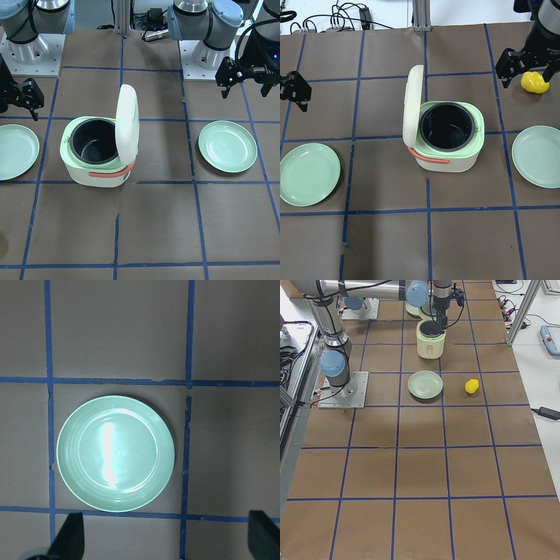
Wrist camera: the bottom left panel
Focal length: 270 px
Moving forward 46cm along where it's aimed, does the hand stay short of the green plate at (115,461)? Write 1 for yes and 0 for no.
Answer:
0
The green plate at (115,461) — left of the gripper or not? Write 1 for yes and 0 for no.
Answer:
1
